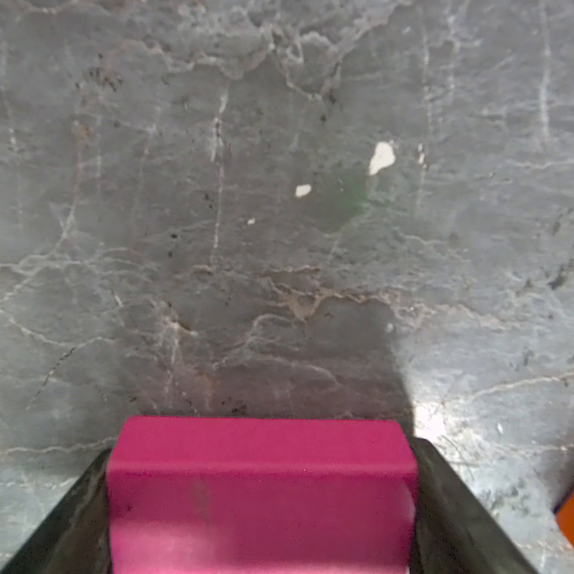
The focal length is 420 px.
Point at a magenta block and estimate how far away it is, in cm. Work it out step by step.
Pixel: (246, 503)
Edge pixels: (110, 502), (415, 507)
Size in pixels = sqrt((415 - 110)**2 + (507 - 502)**2) = 305 px
Physical size ~ 5.6 cm
Depth = focal length * physical size / size in pixels = 420 * 5.6 / 305 = 7.7 cm
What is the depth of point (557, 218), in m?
0.08
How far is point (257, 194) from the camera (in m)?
0.08
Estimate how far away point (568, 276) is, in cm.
8.5
